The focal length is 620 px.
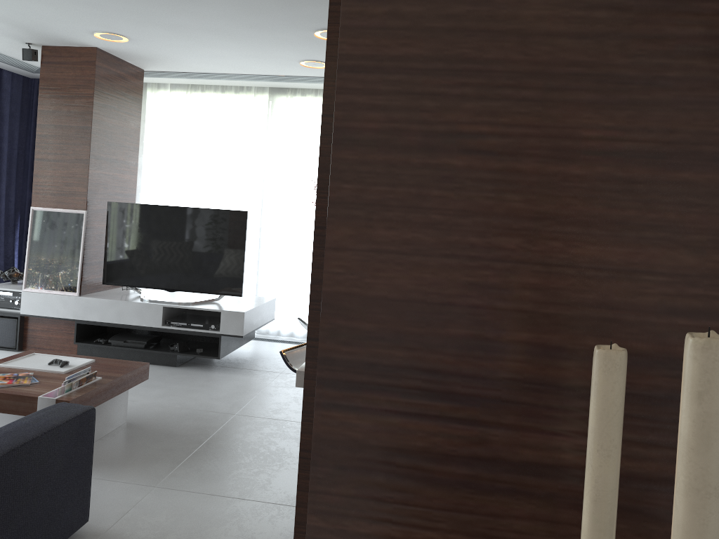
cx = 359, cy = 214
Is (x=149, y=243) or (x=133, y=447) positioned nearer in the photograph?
(x=133, y=447)

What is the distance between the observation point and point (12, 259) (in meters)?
6.66

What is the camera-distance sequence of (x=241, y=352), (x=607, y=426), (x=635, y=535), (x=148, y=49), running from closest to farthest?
(x=607, y=426) → (x=635, y=535) → (x=148, y=49) → (x=241, y=352)

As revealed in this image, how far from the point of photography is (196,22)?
13.8ft

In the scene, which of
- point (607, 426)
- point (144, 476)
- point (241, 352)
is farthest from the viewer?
point (241, 352)

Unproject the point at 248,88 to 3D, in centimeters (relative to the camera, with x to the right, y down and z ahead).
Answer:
(-115, -131, 644)

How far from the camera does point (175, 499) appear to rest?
2788 millimetres

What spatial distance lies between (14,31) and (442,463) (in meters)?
5.31

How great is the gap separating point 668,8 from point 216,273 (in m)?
4.88

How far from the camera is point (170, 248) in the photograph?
5.15 metres

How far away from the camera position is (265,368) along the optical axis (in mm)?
5138

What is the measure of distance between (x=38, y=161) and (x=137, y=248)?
42.8 inches

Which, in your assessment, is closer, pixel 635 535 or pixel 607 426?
pixel 607 426

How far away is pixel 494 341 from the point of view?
18.8 inches

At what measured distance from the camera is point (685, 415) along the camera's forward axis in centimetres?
20

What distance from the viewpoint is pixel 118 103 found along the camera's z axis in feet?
17.9

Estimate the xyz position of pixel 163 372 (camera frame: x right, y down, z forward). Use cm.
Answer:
(-152, 123, 481)

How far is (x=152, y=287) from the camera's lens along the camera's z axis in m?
5.16

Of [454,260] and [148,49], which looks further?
[148,49]

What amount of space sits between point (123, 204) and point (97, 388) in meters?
2.30

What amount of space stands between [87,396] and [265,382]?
176 cm

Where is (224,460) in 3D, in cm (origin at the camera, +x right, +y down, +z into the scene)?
(-71, 129, 324)

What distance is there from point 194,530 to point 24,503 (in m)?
0.71
